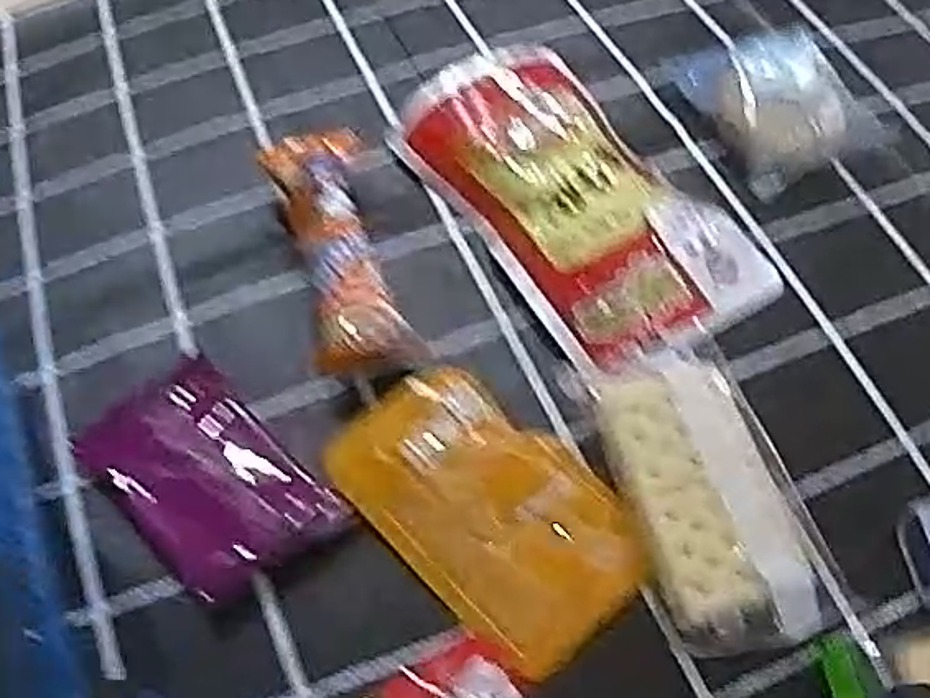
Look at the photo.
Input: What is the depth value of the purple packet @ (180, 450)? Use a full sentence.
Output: Measured from the camera, the purple packet @ (180, 450) is 301 millimetres away.
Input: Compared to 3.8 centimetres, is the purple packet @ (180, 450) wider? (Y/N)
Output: Y
